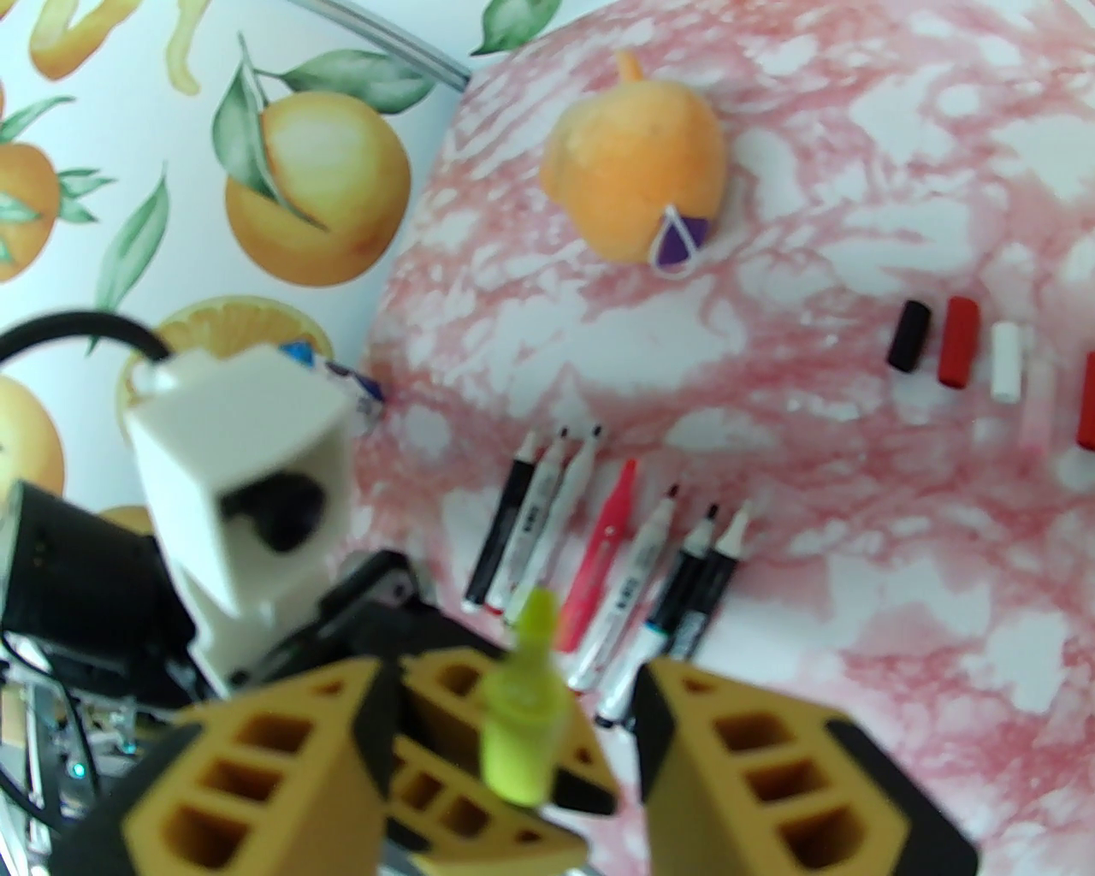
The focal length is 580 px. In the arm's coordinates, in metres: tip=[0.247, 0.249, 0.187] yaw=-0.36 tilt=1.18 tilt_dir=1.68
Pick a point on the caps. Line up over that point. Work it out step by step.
Caps: pixel (958, 343)
Where the gripper would land: (527, 696)
Gap right in the image ≈ 0.090 m
Gap up in the image ≈ 0.109 m
Image right, in the arm's axes = (cos(yaw), sin(yaw)) = (cos(-0.36), sin(-0.36)) = (0.936, -0.352)
Image up, in the arm's axes = (-sin(yaw), cos(yaw)) = (0.352, 0.936)
Move = gap right × image right + gap up × image up = 0.090 × (0.936, -0.352) + 0.109 × (0.352, 0.936) = (0.123, 0.070) m
New position = tip + move = (0.247, 0.249) + (0.123, 0.070) = (0.370, 0.319) m
Length of the move = √(0.123² + 0.070²) = 0.142 m
Already lined up (within 0.02 m)? 0.142 ≥ 0.02, so no
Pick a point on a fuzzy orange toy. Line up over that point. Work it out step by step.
Fuzzy orange toy: pixel (633, 163)
Where the gripper would land: (527, 696)
Gap right in the image ≈ -0.013 m (measured in the arm's xy plane; from this camera angle, the point appears right of the landing spot)
Gap up in the image ≈ 0.234 m
Image right, in the arm's axes = (cos(yaw), sin(yaw)) = (cos(-0.36), sin(-0.36)) = (0.936, -0.352)
Image up, in the arm's axes = (-sin(yaw), cos(yaw)) = (0.352, 0.936)
Move = gap right × image right + gap up × image up = -0.013 × (0.936, -0.352) + 0.234 × (0.352, 0.936) = (0.070, 0.224) m
New position = tip + move = (0.247, 0.249) + (0.070, 0.224) = (0.317, 0.473) m
Length of the move = √(0.070² + 0.224²) = 0.235 m
Already lined up (within 0.02 m)? 0.235 ≥ 0.02, so no
